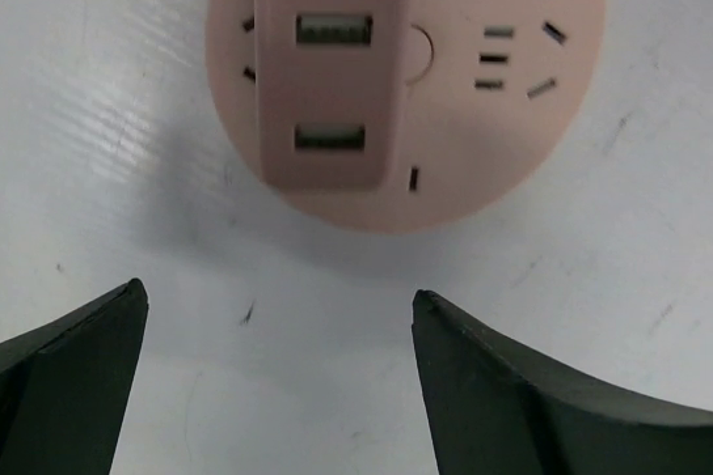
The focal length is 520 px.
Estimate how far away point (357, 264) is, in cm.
18.6
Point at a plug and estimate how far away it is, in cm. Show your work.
Pixel: (332, 11)
Endpoints: (256, 70), (404, 70)
Span in pixels = 404 - 256 = 148 px
Actual span ≈ 2.5 cm
Distance from the camera = focal length · actual span / span in pixels = 520 · 2.5 / 148 = 8.8 cm
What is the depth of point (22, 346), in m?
0.096
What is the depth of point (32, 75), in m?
0.153
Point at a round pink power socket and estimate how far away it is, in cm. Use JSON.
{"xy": [506, 18], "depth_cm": 12.6}
